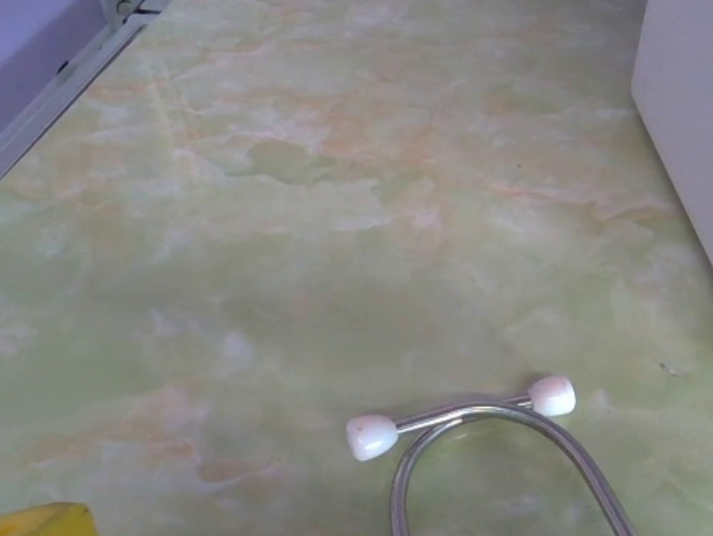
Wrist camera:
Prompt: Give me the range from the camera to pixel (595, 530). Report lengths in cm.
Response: The camera is 15.4cm from pixel (595, 530).

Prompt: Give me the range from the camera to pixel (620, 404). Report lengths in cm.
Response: The camera is 17.9cm from pixel (620, 404).

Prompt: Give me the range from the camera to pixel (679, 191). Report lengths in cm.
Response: The camera is 23.4cm from pixel (679, 191).

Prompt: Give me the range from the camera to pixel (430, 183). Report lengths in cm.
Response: The camera is 25.8cm from pixel (430, 183).

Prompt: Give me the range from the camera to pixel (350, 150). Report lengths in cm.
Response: The camera is 27.7cm from pixel (350, 150).

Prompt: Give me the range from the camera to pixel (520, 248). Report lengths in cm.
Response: The camera is 22.8cm from pixel (520, 248).

